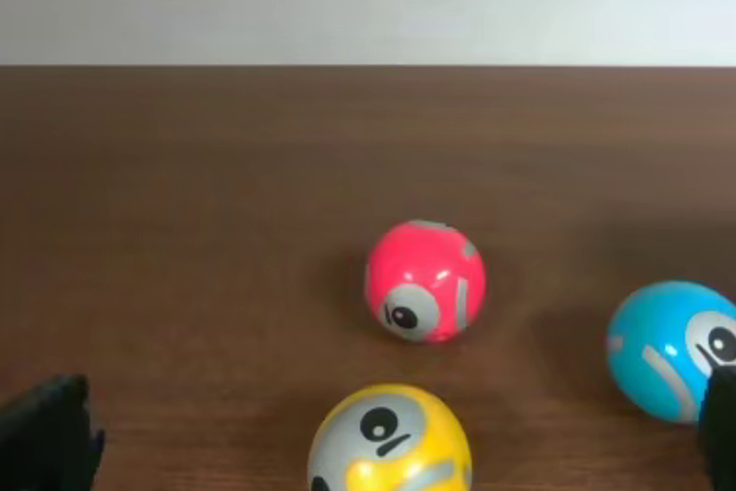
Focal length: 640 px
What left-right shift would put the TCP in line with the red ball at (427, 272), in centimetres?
Best guess: 1.0 centimetres right.
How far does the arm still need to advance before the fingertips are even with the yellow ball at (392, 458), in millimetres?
72 millimetres along the approach axis.
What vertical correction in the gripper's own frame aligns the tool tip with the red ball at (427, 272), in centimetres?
Move the gripper 9.4 centimetres down.
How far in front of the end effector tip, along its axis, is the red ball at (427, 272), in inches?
6.7 inches more.
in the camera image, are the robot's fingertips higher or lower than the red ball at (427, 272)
The robot's fingertips are lower in the camera image.
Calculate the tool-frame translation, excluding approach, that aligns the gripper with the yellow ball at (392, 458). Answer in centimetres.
Shift 0.4 centimetres left and 9.7 centimetres down.
